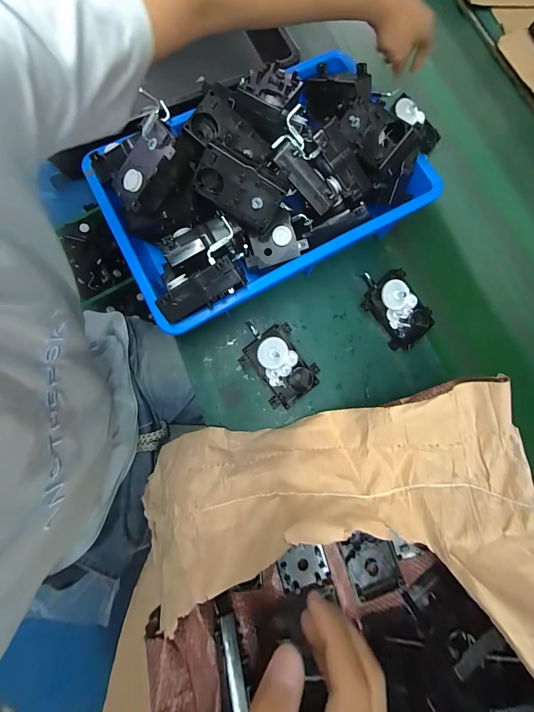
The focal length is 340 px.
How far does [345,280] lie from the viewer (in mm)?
495

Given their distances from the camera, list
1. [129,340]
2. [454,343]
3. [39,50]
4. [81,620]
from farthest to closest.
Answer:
[81,620] → [129,340] → [454,343] → [39,50]

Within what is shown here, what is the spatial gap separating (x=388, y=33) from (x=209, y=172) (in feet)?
0.922

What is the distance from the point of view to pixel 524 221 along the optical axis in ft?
1.727

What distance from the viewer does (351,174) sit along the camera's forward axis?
38.6 centimetres

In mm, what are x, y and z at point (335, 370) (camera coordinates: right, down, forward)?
(97, 8, 489)

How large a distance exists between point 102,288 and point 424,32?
1.024 m

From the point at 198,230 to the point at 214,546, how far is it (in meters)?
0.353

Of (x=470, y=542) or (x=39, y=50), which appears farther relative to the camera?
(x=470, y=542)

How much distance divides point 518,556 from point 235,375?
0.393 meters

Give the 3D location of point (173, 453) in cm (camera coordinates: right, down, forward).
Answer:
(-12.4, 11.6, 48.4)

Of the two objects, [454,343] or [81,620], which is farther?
[81,620]

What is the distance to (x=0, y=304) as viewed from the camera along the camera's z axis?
0.741ft

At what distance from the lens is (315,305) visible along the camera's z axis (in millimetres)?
494

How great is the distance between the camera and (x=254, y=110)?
1.145 feet

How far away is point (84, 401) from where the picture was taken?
1.193 ft

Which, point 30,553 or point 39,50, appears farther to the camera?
point 30,553

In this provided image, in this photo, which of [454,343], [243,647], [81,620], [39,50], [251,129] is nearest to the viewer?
[39,50]

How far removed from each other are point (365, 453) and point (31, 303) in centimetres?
38.5

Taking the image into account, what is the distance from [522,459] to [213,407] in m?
0.366

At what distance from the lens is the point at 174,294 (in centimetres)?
37.4

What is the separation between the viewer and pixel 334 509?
0.415m

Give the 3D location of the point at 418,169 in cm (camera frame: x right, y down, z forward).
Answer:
(20.6, -26.0, 40.8)
